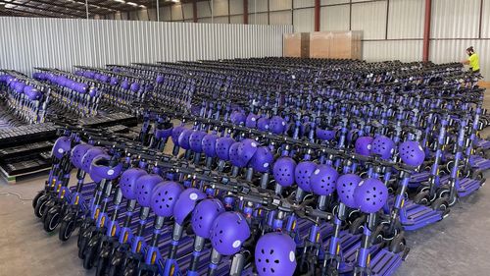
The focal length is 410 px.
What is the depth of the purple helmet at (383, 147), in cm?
426.6
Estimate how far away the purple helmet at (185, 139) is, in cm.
479.5
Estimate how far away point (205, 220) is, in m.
2.523
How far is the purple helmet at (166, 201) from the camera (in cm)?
277.0
